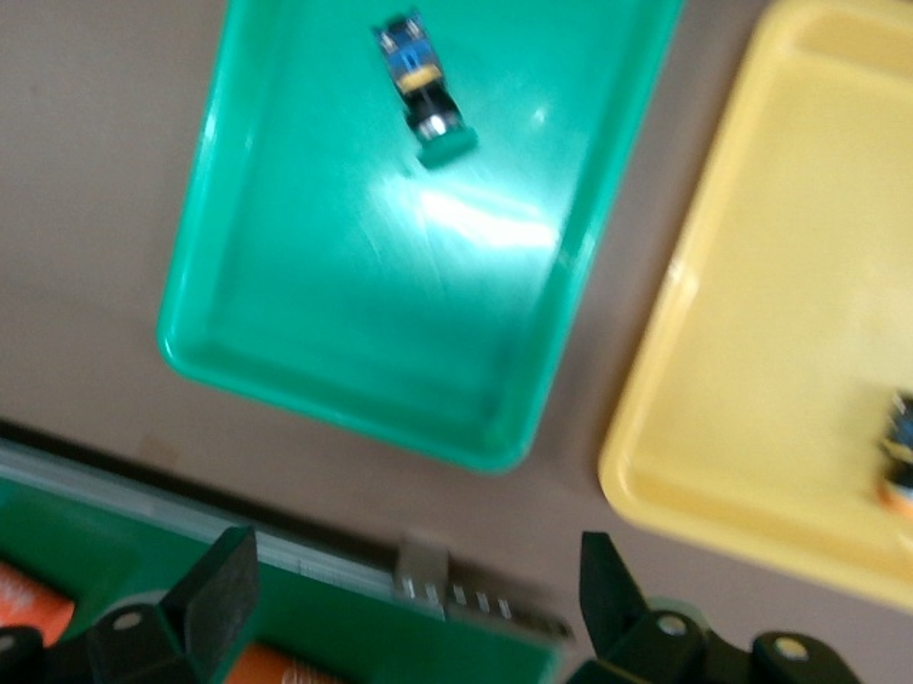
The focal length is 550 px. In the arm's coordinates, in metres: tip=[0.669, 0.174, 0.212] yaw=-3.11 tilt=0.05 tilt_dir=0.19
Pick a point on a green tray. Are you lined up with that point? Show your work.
Green tray: at (375, 292)
Spot straight below the gripper: (457, 393)
Gap right in the image ≈ -0.054 m
Gap up in the image ≈ 0.069 m
Image right, in the arm's axes = (cos(yaw), sin(yaw)) = (cos(-3.11), sin(-3.11)) = (-1.000, -0.032)
Image up, in the arm's axes = (-sin(yaw), cos(yaw)) = (0.032, -1.000)
Move = gap right × image right + gap up × image up = -0.054 × (-1.000, -0.032) + 0.069 × (0.032, -1.000) = (0.056, -0.067) m
New position = tip + move = (0.669, 0.174) + (0.056, -0.067) = (0.725, 0.107) m
Length of the move = √(0.056² + (-0.067)²) = 0.087 m
Lined up (within 0.02 m)? 0.087 ≥ 0.02, so no
